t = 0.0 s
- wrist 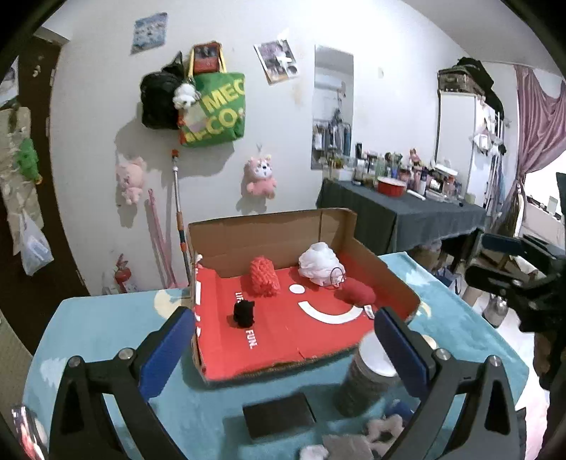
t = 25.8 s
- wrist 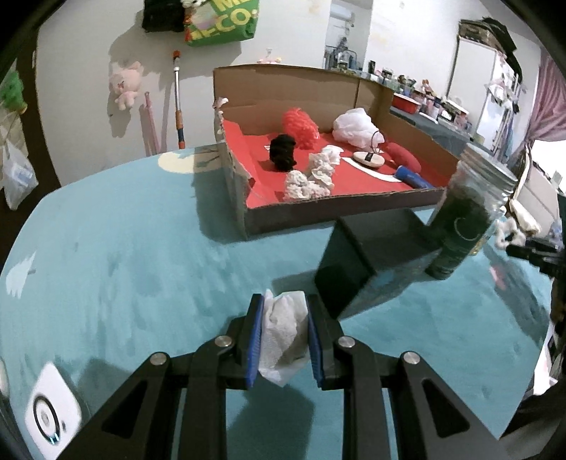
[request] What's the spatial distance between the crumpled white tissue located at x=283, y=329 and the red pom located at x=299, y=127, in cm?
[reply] 29.8 cm.
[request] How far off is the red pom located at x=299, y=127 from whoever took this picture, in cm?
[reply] 31.1 cm.
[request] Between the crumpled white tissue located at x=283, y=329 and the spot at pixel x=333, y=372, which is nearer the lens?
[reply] The spot at pixel x=333, y=372.
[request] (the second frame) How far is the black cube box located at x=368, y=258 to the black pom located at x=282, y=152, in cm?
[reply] 20.0 cm.
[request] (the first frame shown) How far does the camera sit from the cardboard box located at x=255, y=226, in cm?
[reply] 43.9 cm.
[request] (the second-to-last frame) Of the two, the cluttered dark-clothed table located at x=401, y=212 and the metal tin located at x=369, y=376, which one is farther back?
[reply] The cluttered dark-clothed table.
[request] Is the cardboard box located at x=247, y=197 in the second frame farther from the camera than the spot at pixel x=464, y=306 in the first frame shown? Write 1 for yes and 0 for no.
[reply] 0
